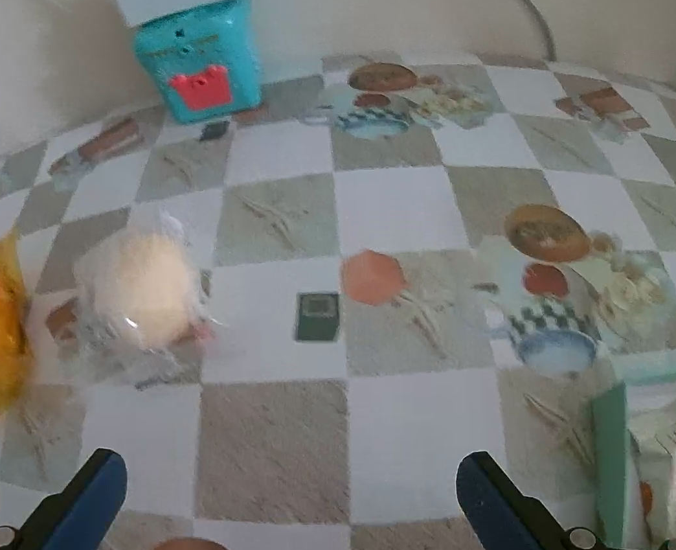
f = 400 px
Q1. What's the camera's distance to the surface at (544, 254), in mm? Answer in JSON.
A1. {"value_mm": 195}

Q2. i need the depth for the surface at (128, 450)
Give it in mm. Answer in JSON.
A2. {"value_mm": 155}

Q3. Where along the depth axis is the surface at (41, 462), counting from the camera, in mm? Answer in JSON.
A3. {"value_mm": 150}

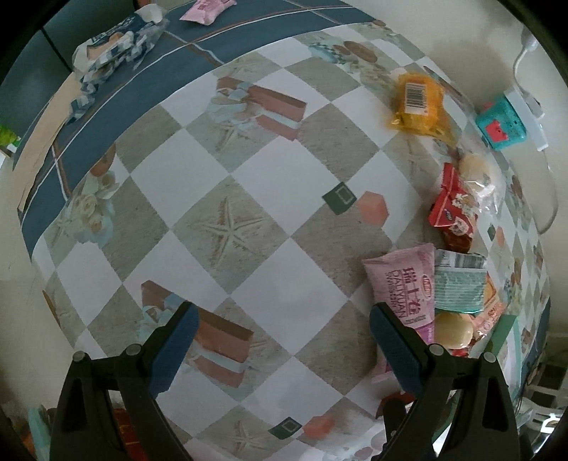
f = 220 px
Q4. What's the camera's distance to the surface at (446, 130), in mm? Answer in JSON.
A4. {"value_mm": 156}

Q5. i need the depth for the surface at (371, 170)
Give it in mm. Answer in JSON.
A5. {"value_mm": 177}

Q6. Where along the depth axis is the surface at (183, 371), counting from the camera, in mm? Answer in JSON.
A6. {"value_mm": 137}

